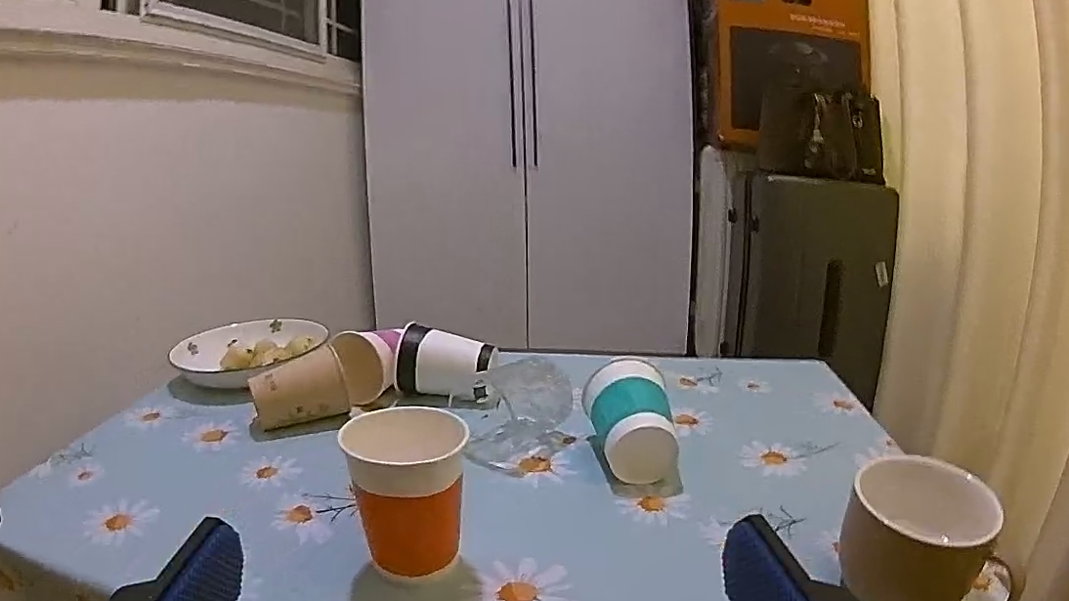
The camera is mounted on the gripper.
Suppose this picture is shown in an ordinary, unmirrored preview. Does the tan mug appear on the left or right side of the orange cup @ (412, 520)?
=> right
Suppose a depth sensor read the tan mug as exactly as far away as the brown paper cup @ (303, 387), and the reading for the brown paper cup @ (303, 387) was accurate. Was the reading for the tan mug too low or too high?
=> too high
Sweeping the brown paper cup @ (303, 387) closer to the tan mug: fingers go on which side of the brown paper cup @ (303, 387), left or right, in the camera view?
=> left
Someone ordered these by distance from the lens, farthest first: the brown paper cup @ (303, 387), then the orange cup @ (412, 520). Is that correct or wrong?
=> correct
